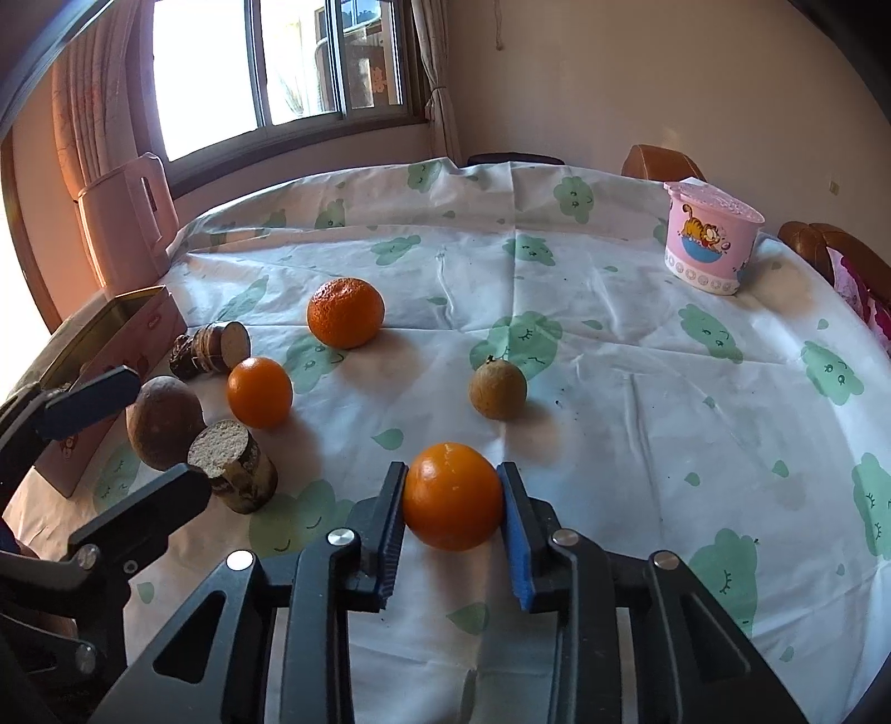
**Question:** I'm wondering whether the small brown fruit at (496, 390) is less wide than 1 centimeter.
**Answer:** no

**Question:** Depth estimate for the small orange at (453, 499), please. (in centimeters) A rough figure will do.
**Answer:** I'd estimate 10 centimeters.

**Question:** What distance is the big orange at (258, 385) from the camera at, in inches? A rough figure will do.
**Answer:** Around 6 inches.

